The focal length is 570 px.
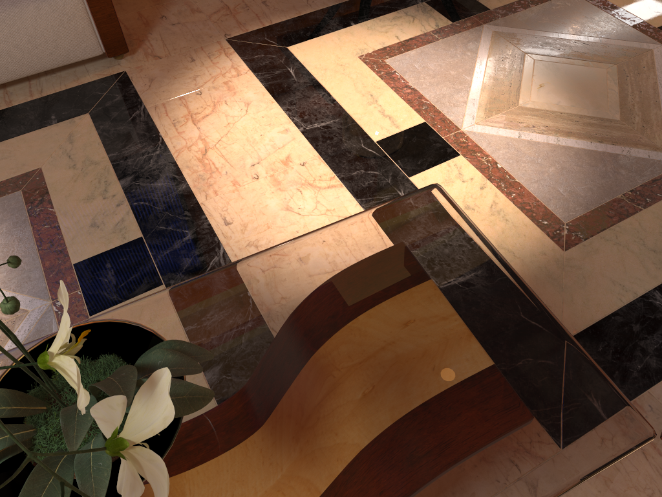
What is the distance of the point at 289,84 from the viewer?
2.56 metres

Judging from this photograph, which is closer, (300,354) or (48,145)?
(300,354)

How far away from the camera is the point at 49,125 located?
7.98ft

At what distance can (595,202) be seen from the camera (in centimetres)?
204

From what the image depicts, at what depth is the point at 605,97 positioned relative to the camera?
2.43 meters

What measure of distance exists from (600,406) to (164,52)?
2448 mm

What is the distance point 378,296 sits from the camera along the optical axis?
1232 mm

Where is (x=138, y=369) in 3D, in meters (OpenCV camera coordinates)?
(-0.31, 0.23, 0.91)

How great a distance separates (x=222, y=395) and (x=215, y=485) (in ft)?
0.54

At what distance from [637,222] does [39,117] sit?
241 cm

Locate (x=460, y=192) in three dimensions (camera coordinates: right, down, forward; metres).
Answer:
(0.47, -0.12, 2.10)

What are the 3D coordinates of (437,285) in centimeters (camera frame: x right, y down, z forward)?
(23, 13, 124)

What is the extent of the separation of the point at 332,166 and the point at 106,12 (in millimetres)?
1266

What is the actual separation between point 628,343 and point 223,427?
4.07 ft

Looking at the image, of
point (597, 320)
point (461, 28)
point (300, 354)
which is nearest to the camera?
point (300, 354)

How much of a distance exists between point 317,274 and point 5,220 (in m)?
1.42

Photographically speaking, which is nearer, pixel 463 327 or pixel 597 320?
pixel 463 327

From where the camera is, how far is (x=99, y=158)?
7.50 ft

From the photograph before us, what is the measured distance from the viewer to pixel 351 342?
1.16m

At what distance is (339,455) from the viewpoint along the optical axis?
1017mm

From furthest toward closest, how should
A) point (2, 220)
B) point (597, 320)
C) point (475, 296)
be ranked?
point (2, 220), point (597, 320), point (475, 296)

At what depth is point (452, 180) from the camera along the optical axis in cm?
214

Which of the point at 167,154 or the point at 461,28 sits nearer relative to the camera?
the point at 167,154
